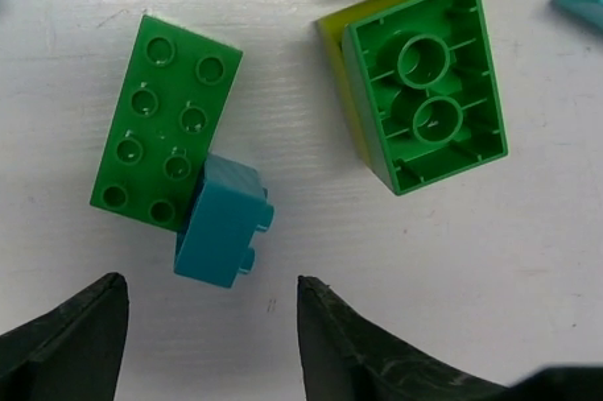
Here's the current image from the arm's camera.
- How far should you strafe to line up with the small teal brick located at 222,222?
- Right by 3 mm
- Gripper needs to go left or right to reach the upturned green brick located at 426,79?
- Right
- In the direction the gripper is pointing, how far off is the small teal brick located at 222,222?
- Around 17 mm
